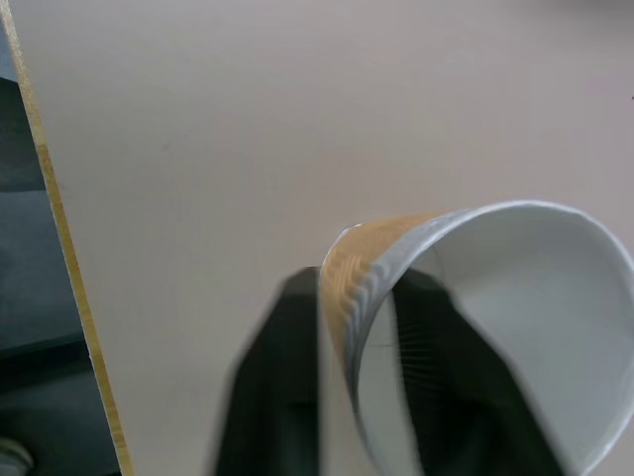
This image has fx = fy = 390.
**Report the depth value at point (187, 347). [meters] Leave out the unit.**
0.165

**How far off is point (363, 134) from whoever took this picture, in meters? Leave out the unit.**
0.167

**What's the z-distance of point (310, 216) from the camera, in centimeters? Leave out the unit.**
16.7

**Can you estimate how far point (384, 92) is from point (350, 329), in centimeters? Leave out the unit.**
11.8

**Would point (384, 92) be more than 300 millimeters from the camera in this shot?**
No.

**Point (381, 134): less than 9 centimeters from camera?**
No.

